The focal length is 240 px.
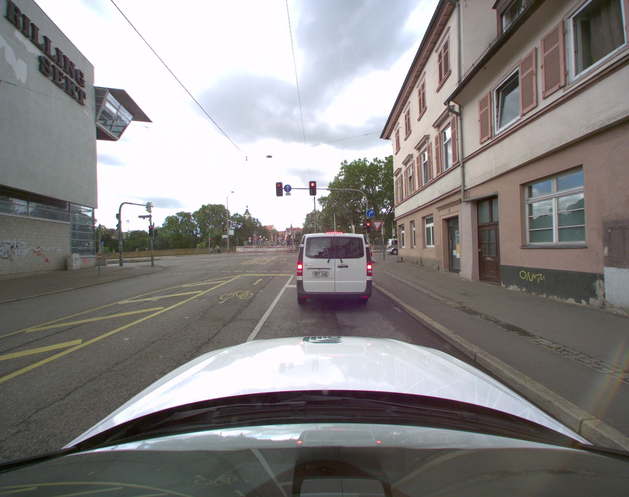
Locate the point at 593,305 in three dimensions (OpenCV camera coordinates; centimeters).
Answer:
(591, 124, 505)

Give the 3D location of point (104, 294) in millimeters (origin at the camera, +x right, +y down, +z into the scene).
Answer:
(-7288, 1597, 7986)

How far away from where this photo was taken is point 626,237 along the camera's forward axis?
4.49 metres

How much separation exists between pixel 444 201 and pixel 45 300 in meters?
15.6

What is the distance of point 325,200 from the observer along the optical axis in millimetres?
44781

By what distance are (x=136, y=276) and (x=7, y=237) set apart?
6704mm

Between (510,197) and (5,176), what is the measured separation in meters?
22.1

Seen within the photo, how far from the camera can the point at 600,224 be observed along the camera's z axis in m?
4.89

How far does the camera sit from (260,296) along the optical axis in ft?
23.4

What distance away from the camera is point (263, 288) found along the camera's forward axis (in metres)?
8.54

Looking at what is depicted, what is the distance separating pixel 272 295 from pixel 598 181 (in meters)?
8.13

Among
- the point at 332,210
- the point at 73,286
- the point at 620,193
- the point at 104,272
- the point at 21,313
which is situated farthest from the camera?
the point at 332,210

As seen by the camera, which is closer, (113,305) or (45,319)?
(45,319)

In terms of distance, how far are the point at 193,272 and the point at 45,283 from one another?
6160 millimetres

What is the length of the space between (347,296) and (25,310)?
8.49 m

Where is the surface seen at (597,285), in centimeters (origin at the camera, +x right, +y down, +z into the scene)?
(590, 79, 498)

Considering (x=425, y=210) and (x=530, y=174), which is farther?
(x=425, y=210)

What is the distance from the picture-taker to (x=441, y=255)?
450 inches

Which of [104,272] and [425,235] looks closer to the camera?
[425,235]

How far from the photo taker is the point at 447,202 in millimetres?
10433

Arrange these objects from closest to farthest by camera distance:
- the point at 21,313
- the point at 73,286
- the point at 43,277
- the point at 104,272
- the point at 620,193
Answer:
the point at 620,193, the point at 21,313, the point at 73,286, the point at 43,277, the point at 104,272

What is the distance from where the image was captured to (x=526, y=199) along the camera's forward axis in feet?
22.3

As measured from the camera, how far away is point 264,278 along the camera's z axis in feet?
35.6
